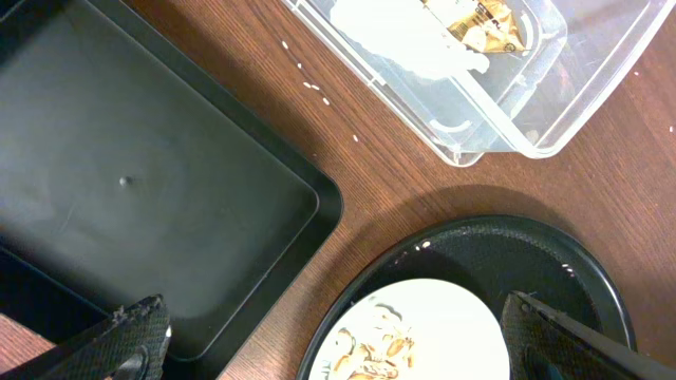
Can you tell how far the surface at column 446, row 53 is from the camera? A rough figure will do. 20 centimetres
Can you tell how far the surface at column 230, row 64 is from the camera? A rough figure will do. 27 centimetres
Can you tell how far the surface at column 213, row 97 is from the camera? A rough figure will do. 25 centimetres
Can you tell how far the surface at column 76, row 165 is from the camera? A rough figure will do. 24 centimetres
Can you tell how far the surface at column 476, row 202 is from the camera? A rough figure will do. 33 centimetres
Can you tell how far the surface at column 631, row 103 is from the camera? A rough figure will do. 37 centimetres
